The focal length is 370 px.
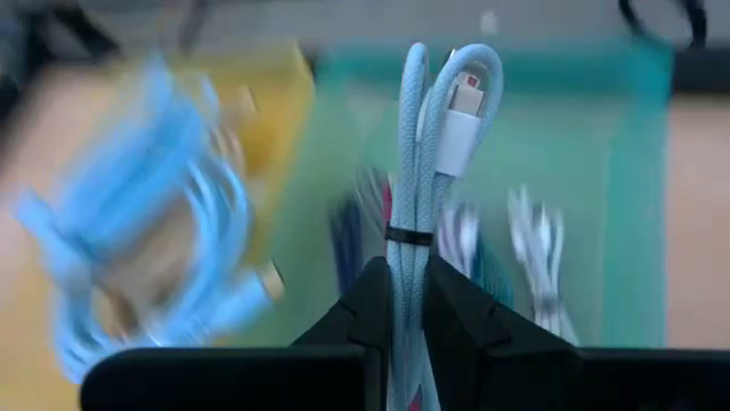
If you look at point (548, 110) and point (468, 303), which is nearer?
point (468, 303)

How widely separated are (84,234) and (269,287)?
127 mm

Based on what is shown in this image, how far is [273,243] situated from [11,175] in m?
0.379

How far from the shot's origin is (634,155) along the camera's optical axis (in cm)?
22.8

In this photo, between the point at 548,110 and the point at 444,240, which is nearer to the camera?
the point at 444,240

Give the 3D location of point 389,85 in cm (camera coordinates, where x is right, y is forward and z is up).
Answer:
(1.8, 29.6, 9.9)

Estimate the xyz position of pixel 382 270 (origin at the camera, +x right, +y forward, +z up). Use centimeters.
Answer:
(0.4, 9.2, -1.5)

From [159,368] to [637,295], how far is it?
0.785 ft

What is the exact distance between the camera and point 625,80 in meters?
0.243

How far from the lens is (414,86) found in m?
0.091

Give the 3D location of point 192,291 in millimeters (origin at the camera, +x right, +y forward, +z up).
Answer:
(-92, 194, -44)

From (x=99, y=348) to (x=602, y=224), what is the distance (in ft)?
1.005

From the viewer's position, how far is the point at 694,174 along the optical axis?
0.215 m

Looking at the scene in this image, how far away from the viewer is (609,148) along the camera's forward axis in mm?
234

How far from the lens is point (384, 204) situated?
25.2 centimetres

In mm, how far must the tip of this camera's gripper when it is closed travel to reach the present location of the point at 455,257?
107

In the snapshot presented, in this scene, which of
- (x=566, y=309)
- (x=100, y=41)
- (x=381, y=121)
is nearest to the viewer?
(x=566, y=309)

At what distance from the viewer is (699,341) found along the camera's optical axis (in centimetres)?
18.7

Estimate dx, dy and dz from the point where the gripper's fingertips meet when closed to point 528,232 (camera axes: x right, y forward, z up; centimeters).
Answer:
(8.3, 10.3, 0.5)

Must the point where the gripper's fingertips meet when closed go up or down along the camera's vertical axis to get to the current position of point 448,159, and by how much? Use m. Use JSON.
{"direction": "up", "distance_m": 0.031}

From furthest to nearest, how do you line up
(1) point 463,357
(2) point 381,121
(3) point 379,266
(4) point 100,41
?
(4) point 100,41 → (2) point 381,121 → (3) point 379,266 → (1) point 463,357

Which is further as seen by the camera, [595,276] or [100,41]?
[100,41]

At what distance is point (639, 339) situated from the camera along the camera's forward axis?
0.636 feet

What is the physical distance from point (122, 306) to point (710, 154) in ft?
1.217

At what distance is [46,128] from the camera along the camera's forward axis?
0.438 metres

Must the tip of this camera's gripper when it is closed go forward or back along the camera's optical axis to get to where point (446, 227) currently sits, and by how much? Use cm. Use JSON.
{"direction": "forward", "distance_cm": 10.5}

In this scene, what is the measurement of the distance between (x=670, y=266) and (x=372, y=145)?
201 millimetres
